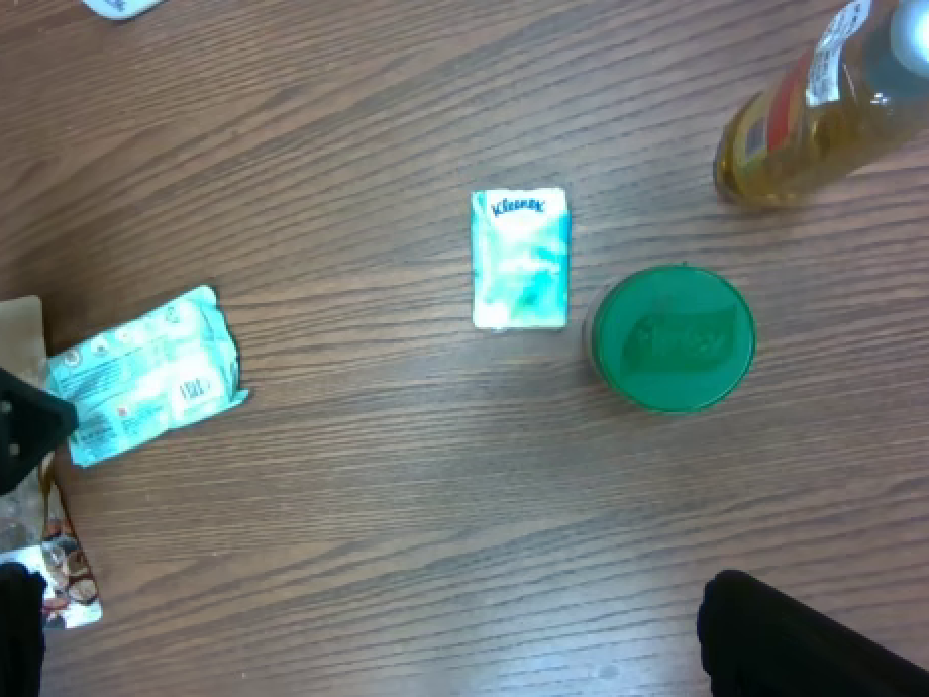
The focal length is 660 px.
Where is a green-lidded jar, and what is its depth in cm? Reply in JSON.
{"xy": [671, 338], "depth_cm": 28.3}
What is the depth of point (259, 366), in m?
0.416
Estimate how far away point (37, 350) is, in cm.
44.1
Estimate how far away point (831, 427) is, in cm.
34.7
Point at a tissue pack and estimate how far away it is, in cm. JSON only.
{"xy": [520, 257], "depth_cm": 35.0}
